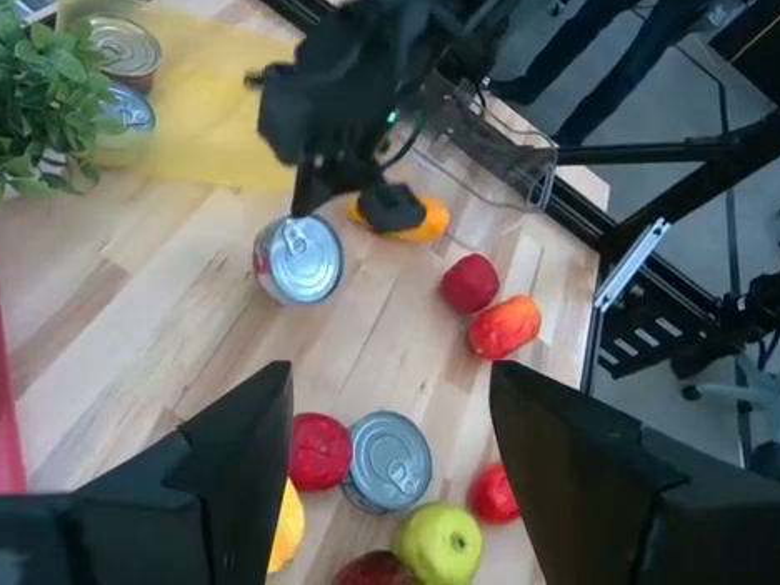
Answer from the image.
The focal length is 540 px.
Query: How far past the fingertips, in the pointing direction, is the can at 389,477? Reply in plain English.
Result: Roughly 11.6 inches.
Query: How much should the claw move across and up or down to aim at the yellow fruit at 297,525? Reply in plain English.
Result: Jog 2.0 inches to the left and 9.9 inches down.
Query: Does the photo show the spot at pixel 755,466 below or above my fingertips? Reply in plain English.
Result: The spot at pixel 755,466 appears below the fingertips in the photo.
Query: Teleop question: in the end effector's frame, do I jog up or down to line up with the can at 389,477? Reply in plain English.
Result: In the gripper's own frame, the vertical direction toward the can at 389,477 is down.
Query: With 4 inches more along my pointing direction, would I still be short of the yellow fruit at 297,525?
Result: Yes.
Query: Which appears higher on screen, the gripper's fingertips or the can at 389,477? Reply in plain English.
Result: In the image, the gripper's fingertips appear higher than the can at 389,477.
